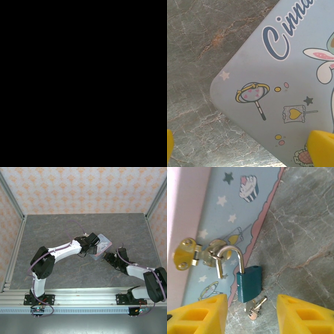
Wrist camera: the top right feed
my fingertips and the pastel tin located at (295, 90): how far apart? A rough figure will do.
2 inches.

